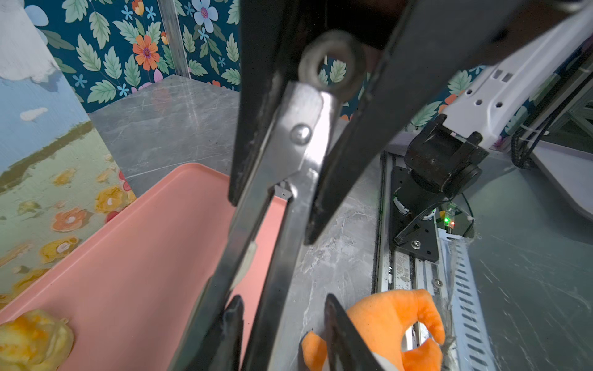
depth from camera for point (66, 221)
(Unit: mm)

approx. 256 mm

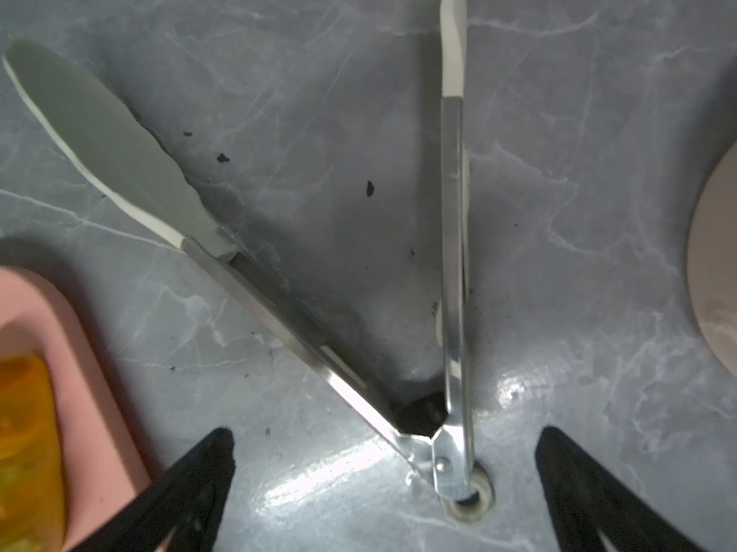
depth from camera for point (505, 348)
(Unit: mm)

approx. 130 mm

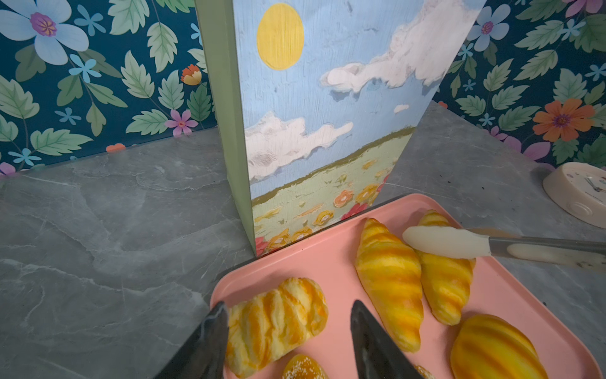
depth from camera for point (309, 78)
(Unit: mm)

approx. 141 mm

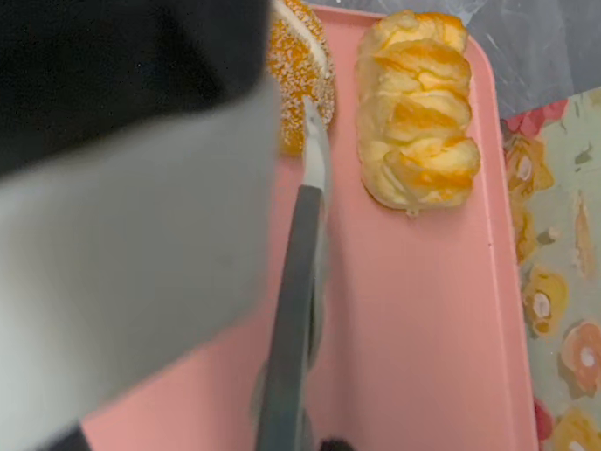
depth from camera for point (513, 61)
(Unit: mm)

approx. 442 mm

